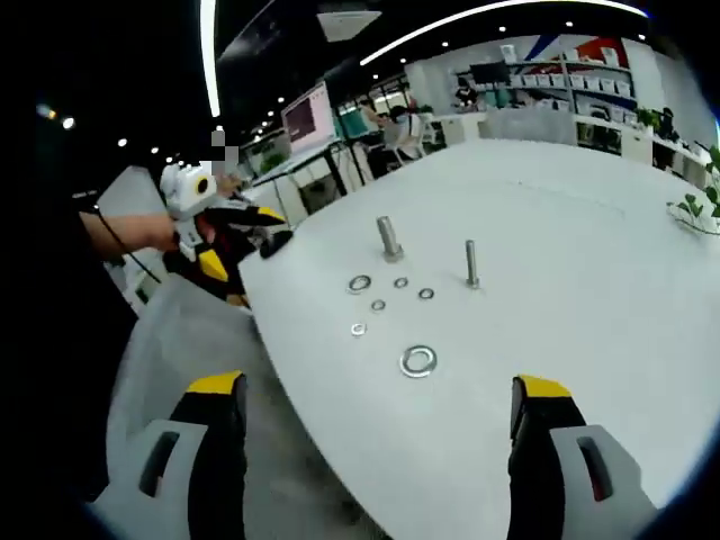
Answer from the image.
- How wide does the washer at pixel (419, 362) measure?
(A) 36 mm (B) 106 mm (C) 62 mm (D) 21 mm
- A
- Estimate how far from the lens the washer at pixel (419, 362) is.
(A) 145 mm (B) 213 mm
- B
